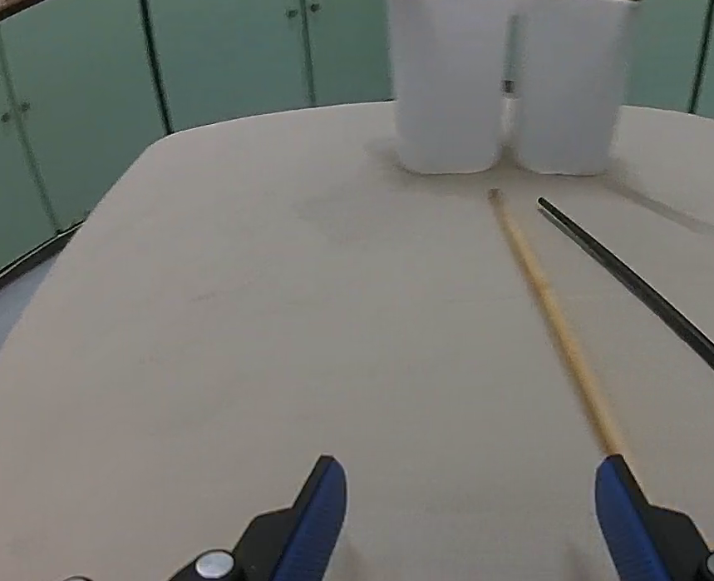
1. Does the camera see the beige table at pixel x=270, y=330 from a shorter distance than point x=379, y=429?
No.
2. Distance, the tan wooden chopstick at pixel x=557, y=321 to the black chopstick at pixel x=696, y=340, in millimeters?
63 mm.
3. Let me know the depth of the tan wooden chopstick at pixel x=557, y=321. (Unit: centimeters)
20.1 cm.
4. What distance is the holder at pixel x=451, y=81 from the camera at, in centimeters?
28.0 cm.
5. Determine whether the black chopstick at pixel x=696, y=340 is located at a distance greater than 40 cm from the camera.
No.
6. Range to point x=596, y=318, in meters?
0.203 m.
